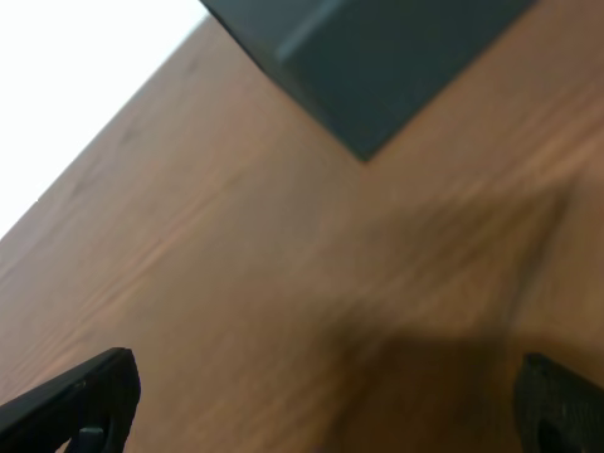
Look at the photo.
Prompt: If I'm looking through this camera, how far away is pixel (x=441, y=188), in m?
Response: 0.193 m.

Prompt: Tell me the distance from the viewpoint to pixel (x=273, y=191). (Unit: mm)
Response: 270 mm.

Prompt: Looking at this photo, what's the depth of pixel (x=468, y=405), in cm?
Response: 14.1 cm.

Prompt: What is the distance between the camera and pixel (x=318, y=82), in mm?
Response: 195 mm.

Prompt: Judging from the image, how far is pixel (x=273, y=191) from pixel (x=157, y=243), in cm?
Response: 11.5 cm.

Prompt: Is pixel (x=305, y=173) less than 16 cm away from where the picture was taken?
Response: Nope.

